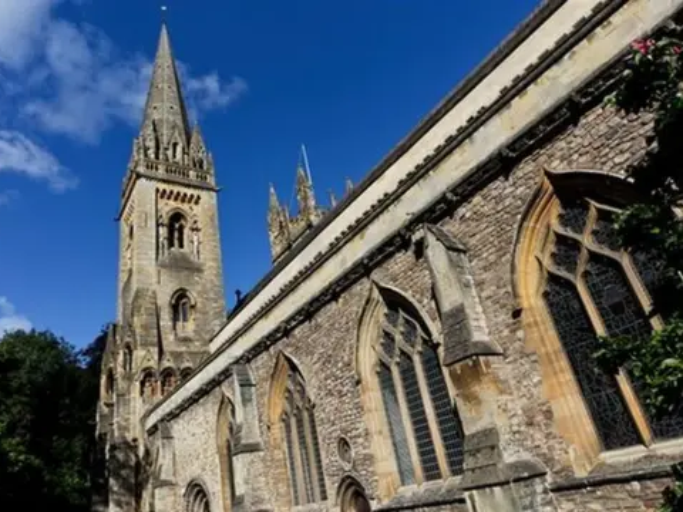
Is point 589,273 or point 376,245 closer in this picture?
point 589,273

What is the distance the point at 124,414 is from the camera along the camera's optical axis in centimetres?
2322

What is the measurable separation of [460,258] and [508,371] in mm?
1706

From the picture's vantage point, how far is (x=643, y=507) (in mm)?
5295

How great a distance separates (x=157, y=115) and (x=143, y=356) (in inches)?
688

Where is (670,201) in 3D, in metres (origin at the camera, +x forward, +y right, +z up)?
(3.95, 2.51, 0.42)

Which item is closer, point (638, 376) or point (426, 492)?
point (638, 376)

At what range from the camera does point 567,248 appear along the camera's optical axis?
650 centimetres

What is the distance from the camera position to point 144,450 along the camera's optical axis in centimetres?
2188

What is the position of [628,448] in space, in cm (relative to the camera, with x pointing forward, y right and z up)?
(584, 323, -218)

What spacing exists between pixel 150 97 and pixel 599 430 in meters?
36.0

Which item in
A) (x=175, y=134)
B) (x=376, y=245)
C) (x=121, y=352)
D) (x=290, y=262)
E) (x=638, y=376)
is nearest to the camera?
(x=638, y=376)

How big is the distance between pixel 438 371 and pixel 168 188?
26.1 meters

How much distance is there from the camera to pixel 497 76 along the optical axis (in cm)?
1040

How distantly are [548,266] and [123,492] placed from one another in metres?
22.0

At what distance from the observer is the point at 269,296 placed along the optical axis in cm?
1567

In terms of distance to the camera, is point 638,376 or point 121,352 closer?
point 638,376

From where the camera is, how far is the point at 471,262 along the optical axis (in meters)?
7.38

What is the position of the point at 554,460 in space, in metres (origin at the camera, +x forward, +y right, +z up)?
(6.18, 2.55, -2.46)

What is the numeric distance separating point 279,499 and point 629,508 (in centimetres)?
813

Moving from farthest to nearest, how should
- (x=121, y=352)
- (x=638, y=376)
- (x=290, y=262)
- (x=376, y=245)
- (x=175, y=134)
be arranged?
(x=175, y=134) > (x=121, y=352) > (x=290, y=262) > (x=376, y=245) > (x=638, y=376)

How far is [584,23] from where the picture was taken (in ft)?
21.6

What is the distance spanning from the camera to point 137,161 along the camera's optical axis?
97.6 feet
